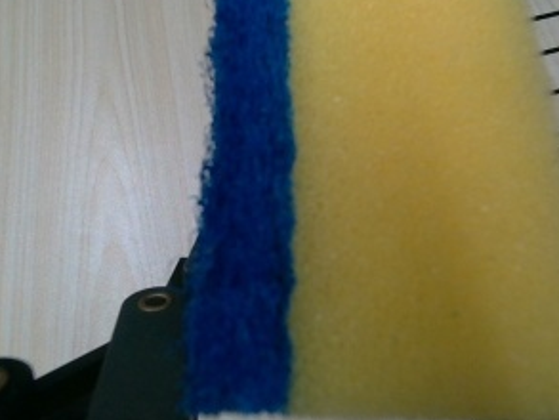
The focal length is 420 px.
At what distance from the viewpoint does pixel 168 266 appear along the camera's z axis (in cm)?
18.0

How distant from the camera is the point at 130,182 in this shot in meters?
0.194

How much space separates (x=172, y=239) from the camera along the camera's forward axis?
184mm

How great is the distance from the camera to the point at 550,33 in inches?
8.30

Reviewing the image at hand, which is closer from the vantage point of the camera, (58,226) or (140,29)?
(58,226)

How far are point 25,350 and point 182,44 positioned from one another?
6.49 inches

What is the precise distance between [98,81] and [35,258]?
96mm

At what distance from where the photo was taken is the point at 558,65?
0.204 m

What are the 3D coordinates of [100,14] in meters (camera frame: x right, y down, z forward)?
(-0.102, -0.112, 0.232)

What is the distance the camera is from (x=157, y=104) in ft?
0.686

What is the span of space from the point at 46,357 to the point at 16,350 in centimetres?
1.4

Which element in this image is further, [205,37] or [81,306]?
[205,37]

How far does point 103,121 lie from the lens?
8.14 inches

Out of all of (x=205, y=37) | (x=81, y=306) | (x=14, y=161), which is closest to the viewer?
(x=81, y=306)

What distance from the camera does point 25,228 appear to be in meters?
0.188

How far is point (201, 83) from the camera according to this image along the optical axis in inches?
8.36

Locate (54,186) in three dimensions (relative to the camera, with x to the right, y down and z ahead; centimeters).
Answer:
(-10.7, -1.1, 19.5)

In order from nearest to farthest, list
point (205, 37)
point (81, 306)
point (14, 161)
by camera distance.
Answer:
point (81, 306) < point (14, 161) < point (205, 37)

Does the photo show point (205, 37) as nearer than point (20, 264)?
No

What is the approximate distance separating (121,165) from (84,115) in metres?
0.037

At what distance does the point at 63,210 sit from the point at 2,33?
0.123m

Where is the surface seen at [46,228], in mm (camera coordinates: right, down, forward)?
(-107, 8, 188)

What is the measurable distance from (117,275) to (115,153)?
2.38 inches
